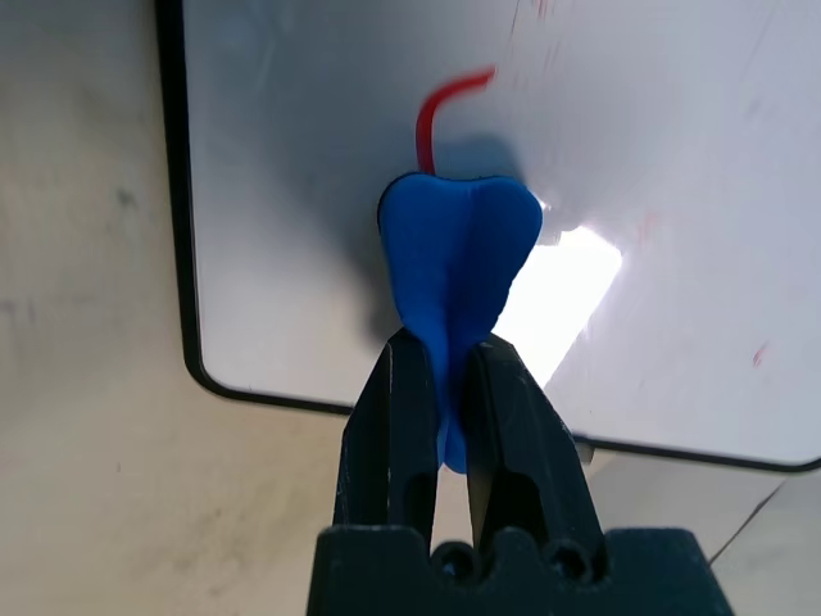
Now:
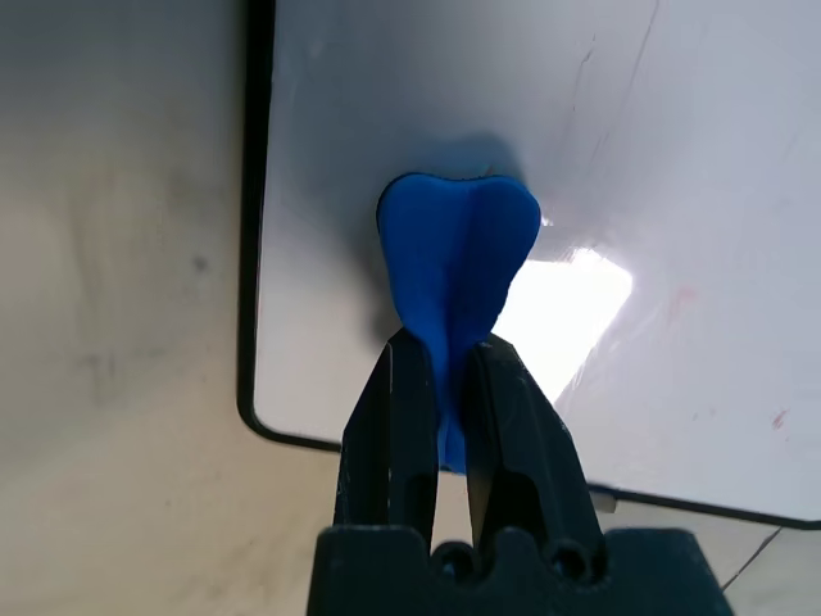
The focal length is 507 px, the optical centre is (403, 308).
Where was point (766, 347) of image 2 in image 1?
[740, 276]
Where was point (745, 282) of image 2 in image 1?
[715, 203]
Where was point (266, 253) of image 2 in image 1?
[198, 187]
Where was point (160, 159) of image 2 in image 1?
[61, 72]
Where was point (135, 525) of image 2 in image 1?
[82, 490]
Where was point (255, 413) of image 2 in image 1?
[205, 367]
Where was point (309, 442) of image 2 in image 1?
[266, 399]
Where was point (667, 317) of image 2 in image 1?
[634, 245]
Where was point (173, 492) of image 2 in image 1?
[122, 454]
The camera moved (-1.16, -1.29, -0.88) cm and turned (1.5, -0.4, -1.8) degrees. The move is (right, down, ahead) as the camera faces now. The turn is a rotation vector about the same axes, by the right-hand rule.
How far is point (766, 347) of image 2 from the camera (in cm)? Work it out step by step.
Match in image 1: (740, 276)
Lens distortion: small
Without the rotation = (740, 276) rotated by (-1.5, 0.4, 1.8) degrees = (745, 300)
Parallax in y = 300 - 347 = -47 px
Pixels from centre = 300 - 308 = -8 px
Depth = (focal length * move down - pixels from centre * move ahead) / parallax = (507 * (-1.29) - (-8) * (-0.88)) / (-47) = (-654.03 - 7.04) / (-47) = -661.07 / (-47) = 14.1 cm
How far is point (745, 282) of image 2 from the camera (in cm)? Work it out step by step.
Match in image 1: (715, 203)
Lens distortion: small
Without the rotation = (715, 203) rotated by (-1.5, 0.4, 1.8) degrees = (721, 226)
Parallax in y = 226 - 282 = -56 px
Pixels from centre = 226 - 308 = -82 px
Depth = (focal length * move down - pixels from centre * move ahead) / parallax = (507 * (-1.29) - (-82) * (-0.88)) / (-56) = (-654.03 - 72.16) / (-56) = -726.19 / (-56) = 13.0 cm
